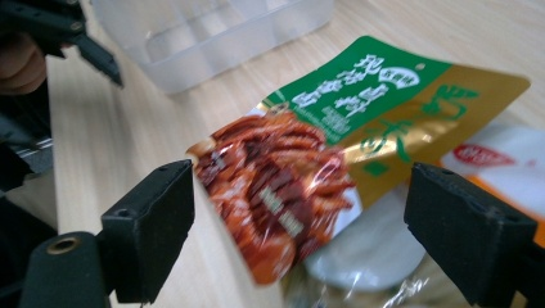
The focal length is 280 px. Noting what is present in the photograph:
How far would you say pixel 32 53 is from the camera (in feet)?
0.77

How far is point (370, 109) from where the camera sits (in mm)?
227

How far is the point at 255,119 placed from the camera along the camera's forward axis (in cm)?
26.4

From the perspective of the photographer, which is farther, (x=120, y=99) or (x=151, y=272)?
(x=120, y=99)

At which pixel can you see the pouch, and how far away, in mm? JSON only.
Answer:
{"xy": [321, 154], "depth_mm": 203}

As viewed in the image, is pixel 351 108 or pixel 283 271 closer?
pixel 283 271

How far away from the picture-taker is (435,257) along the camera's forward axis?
82 millimetres

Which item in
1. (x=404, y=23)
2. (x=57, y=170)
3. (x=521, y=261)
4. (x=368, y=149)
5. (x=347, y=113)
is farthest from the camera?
(x=404, y=23)

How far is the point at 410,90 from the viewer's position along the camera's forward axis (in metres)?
0.23

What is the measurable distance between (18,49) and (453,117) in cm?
33.7

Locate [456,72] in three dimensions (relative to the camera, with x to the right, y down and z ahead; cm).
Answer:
(15.0, -6.6, 22.5)

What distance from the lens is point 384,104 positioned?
0.745 ft

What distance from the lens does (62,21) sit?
7.89 inches

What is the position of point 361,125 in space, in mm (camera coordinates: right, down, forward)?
(69, -22, 215)

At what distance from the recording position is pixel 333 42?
1.021 ft

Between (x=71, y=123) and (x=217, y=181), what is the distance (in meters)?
0.20

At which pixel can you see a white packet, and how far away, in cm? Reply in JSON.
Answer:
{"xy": [507, 159], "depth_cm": 18.6}

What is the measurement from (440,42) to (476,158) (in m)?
0.15

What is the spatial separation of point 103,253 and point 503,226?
0.294ft
